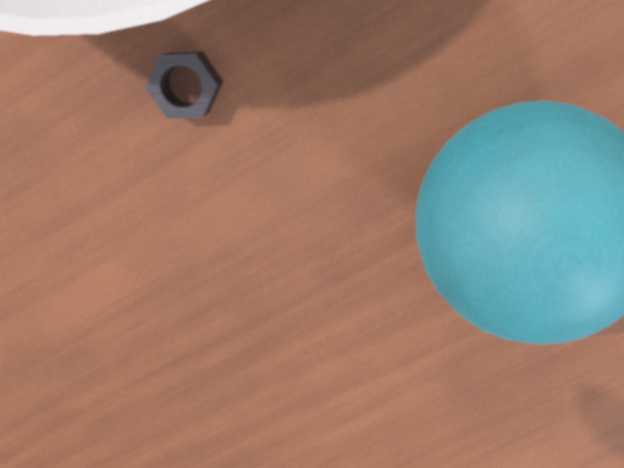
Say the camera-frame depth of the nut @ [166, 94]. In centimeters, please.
The depth is 17.8 cm.
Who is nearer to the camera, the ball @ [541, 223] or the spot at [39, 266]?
The ball @ [541, 223] is nearer.
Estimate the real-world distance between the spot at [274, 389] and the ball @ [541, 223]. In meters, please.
0.110 m
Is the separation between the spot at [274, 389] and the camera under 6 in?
No
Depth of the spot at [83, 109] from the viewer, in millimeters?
I'd say 187 mm.
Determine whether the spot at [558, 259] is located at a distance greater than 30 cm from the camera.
No
